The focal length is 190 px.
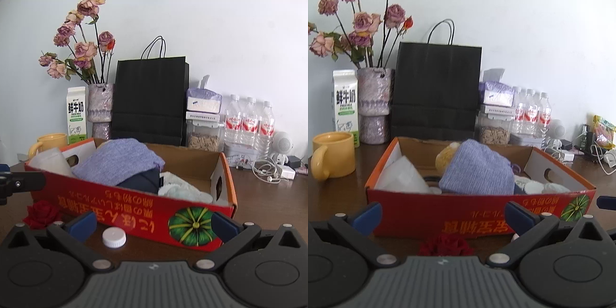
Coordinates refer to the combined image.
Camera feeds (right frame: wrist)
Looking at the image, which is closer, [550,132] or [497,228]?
[497,228]

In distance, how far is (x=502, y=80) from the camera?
0.664m

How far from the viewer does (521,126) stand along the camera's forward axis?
676 mm

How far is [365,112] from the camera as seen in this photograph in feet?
1.677

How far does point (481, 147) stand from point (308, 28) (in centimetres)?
61.1

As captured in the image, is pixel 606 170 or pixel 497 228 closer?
pixel 497 228

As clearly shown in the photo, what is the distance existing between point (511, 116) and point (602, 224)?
40.1 centimetres

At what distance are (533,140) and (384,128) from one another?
1.587ft

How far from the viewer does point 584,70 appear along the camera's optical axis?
69.3cm

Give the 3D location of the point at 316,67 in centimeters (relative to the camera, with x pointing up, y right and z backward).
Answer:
(34.0, -55.3, -53.2)

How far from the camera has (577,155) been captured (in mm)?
726

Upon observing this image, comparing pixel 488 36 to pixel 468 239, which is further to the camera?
pixel 488 36

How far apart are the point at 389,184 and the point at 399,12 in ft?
1.501

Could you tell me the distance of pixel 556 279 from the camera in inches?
1.80

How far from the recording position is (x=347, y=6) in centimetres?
47.2

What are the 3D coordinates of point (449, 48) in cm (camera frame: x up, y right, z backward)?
(31.4, -3.0, -51.5)

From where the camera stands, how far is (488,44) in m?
0.615
